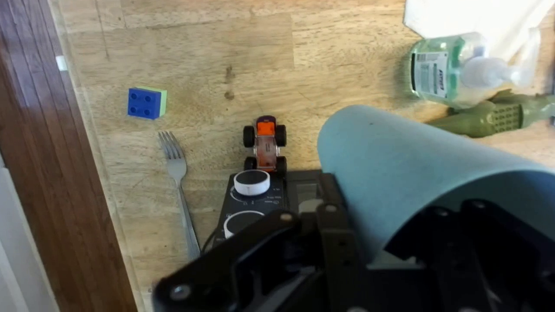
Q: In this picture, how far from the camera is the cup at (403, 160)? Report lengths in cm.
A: Looks like 12.4 cm.
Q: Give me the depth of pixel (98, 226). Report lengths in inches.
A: Roughly 58.5 in from the viewpoint.
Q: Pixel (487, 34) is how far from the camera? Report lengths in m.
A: I'd estimate 0.401 m.
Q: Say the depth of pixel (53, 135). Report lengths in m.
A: Its depth is about 1.345 m.
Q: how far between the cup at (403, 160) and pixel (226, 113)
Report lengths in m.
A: Somewhere around 0.320 m.
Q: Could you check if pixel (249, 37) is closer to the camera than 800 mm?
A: yes
